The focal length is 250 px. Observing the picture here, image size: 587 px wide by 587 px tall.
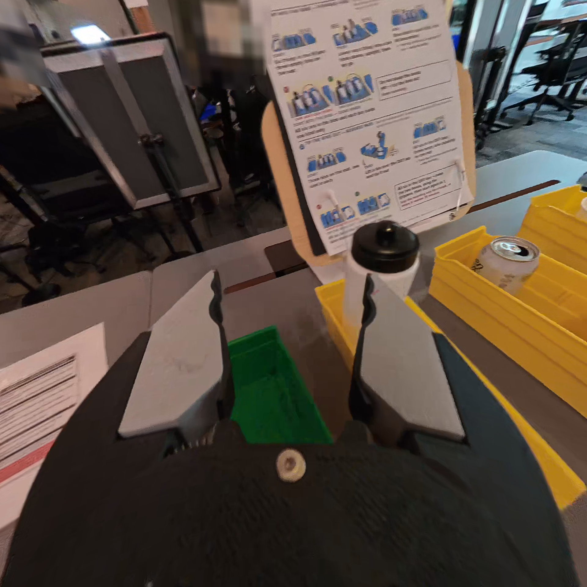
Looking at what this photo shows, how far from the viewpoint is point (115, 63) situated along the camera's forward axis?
0.480 m

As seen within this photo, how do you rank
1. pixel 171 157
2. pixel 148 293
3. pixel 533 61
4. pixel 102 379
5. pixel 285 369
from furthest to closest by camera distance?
pixel 533 61 → pixel 171 157 → pixel 148 293 → pixel 285 369 → pixel 102 379

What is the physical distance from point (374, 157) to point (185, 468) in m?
0.420

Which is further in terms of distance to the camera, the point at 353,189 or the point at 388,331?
the point at 353,189

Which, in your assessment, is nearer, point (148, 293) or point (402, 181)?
point (402, 181)

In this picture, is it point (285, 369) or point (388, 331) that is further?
point (285, 369)

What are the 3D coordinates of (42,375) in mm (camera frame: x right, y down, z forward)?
(-439, 144, 431)

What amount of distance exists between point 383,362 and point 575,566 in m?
0.356

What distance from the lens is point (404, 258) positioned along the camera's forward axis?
0.227 meters

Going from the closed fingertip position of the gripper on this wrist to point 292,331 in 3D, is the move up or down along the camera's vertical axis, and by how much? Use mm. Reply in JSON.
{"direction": "down", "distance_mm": 82}

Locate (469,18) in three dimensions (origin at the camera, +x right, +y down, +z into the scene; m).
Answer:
(0.436, -0.682, 0.610)

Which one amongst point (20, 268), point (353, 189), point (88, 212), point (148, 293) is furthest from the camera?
point (20, 268)

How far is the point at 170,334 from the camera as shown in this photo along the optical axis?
8.7cm

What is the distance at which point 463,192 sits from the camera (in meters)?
0.416

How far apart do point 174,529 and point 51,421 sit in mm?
508

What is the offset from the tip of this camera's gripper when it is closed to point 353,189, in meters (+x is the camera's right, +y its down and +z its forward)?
(0.091, -0.142, 0.216)

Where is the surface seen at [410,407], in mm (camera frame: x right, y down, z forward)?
(31, 30, 64)

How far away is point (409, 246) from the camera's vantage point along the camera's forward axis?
0.229 meters

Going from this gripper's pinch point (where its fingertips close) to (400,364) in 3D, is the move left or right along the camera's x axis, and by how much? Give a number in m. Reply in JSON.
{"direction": "right", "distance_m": 0.034}

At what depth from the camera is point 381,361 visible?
3.04 inches

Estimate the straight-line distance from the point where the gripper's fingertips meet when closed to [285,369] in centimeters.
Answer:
22.0

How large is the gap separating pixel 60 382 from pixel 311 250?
0.478m

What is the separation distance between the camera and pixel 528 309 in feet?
0.962

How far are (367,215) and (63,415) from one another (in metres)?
0.563

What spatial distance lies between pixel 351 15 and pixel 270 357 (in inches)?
18.54

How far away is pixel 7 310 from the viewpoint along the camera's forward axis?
5.677ft

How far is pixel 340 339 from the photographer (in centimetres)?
32.1
